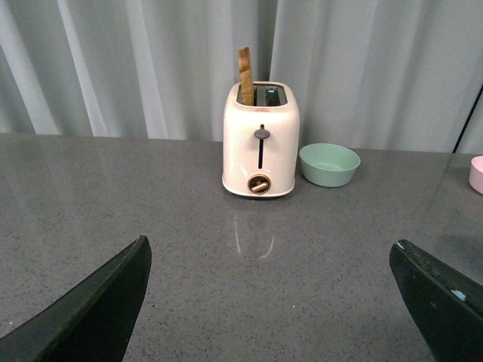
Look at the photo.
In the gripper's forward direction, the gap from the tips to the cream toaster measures 36 centimetres.
